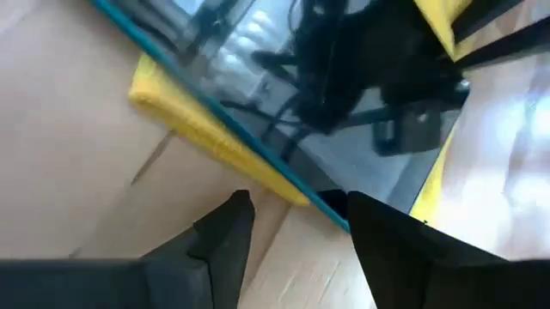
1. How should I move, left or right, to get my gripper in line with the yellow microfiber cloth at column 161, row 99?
Left
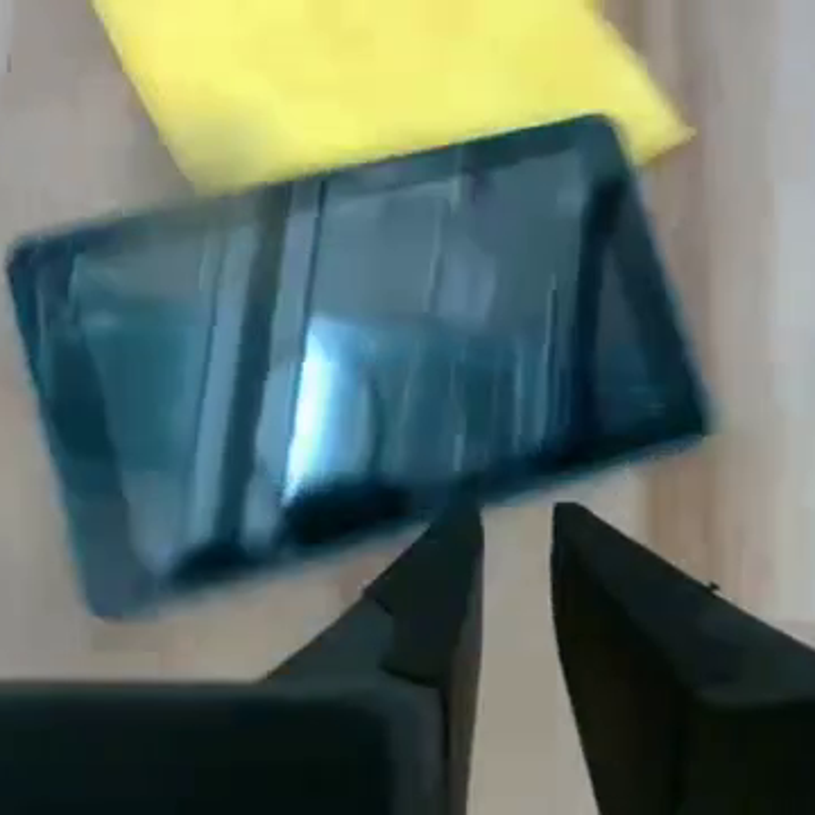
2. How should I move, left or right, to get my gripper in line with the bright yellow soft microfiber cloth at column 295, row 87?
Left
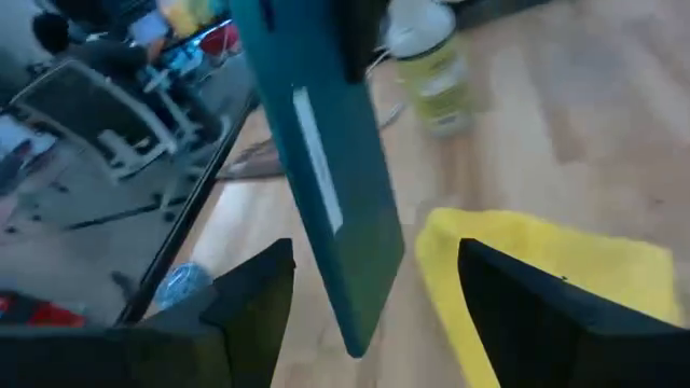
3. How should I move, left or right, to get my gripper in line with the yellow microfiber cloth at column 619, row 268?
Right
